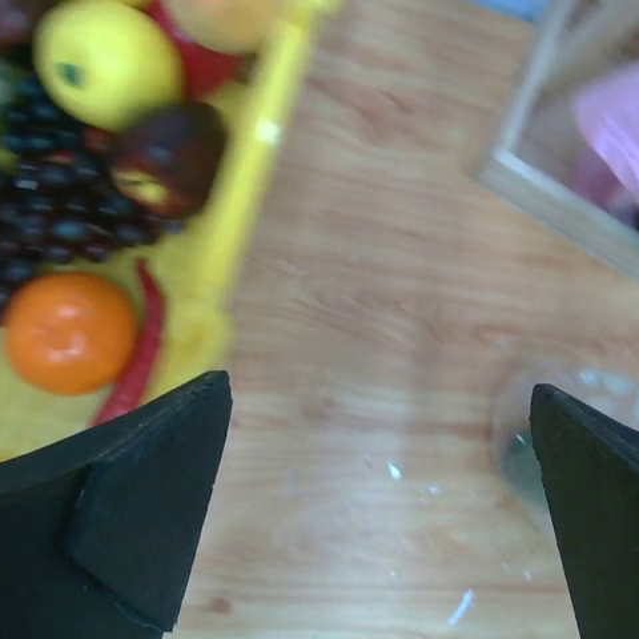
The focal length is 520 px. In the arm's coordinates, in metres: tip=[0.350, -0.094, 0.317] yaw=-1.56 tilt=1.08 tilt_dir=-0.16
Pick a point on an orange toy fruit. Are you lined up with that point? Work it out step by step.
Orange toy fruit: at (72, 325)
Spot straight below the gripper: (274, 407)
Error right in the picture ≈ -0.141 m
Error up in the picture ≈ 0.048 m
Picture right, in the arm's axes = (cos(yaw), sin(yaw)) = (cos(-1.56), sin(-1.56)) = (0.011, -1.000)
Picture up, in the arm's axes = (-sin(yaw), cos(yaw)) = (1.000, 0.011)
Move = error right · picture right + error up · picture up = -0.141 · (0.011, -1.000) + 0.048 · (1.000, 0.011) = (0.046, 0.142) m
Goal = tip + move = (0.350, -0.094) + (0.046, 0.142) = (0.396, 0.048) m
Length of the move = √(0.046² + 0.142²) = 0.149 m
Lined up (within 0.02 m)? 0.149 ≥ 0.02, so no
